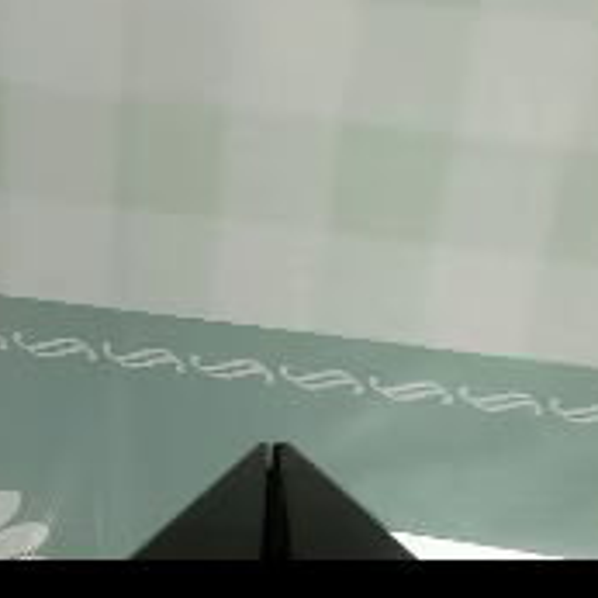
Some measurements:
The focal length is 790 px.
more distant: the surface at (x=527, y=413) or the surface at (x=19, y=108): The surface at (x=527, y=413).
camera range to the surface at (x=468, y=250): 12 inches.
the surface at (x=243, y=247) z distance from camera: 12 inches.
